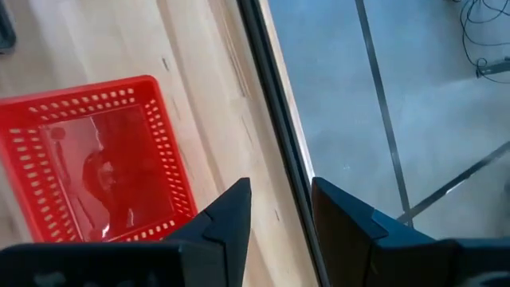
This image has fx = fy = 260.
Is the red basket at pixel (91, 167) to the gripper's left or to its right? Left.
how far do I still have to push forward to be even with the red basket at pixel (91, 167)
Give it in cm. 12.9 cm in the pointing direction.
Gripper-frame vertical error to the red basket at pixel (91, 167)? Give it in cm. Go 5.2 cm down.
